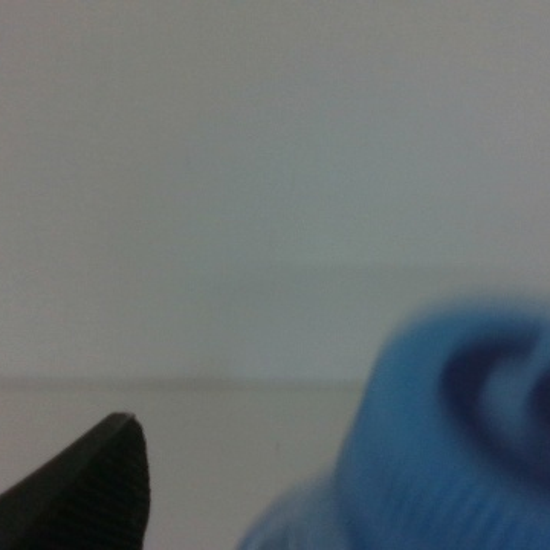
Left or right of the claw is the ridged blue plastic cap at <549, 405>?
Right for the ridged blue plastic cap at <549, 405>.
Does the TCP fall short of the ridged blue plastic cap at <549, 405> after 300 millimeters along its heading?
nope
